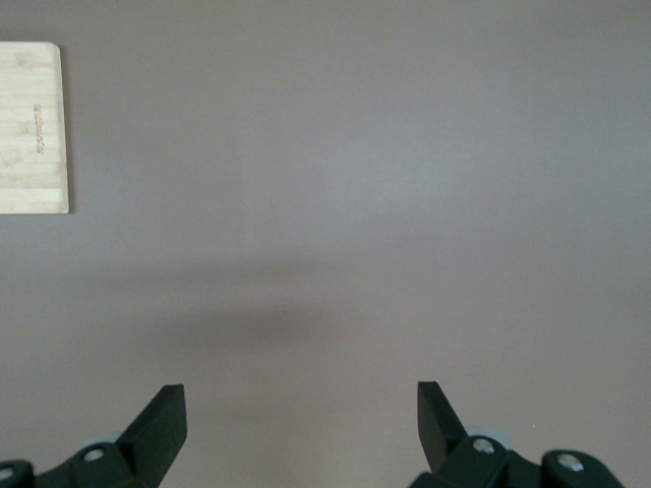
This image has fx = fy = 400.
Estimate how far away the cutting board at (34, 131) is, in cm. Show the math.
Physical span ~ 23.7 cm
Edge pixels: (34, 43), (34, 212)
Apparent span = 212 - 43 = 169 px
Depth = focal length * physical span / apparent span = 400 * 23.7 / 169 = 56.1 cm
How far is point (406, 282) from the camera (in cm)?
58.3
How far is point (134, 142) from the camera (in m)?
0.57
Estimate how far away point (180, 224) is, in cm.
57.5
